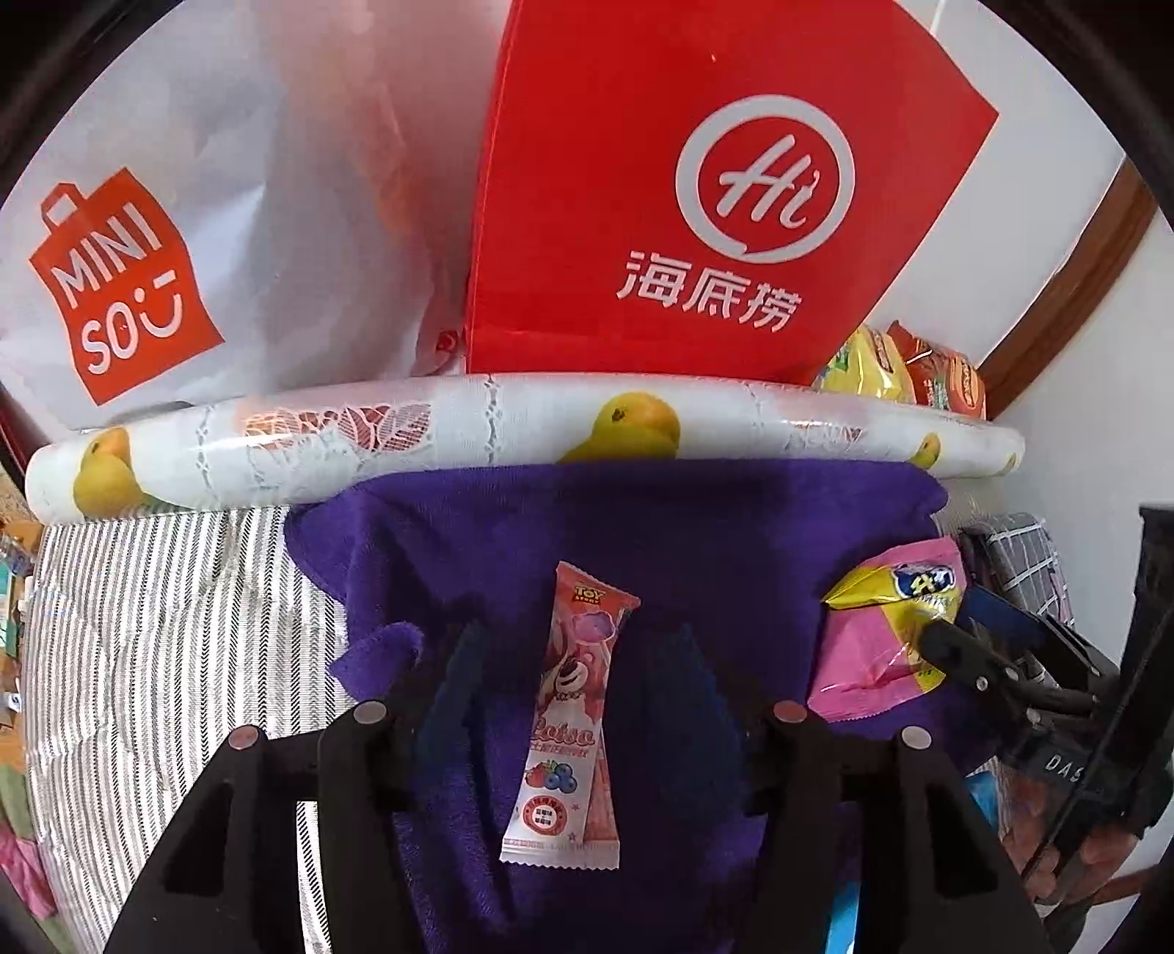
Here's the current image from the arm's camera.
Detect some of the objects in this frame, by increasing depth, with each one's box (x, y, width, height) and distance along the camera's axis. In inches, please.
1. pink snack packet: [500, 562, 140, 308]; 4.7 in
2. rolled plastic tablecloth: [26, 374, 998, 149]; 5.8 in
3. purple towel: [285, 460, 703, 494]; 8.8 in
4. yellow snack bag: [815, 325, 100, 79]; 11.6 in
5. red snack bag: [888, 321, 98, 98]; 13.7 in

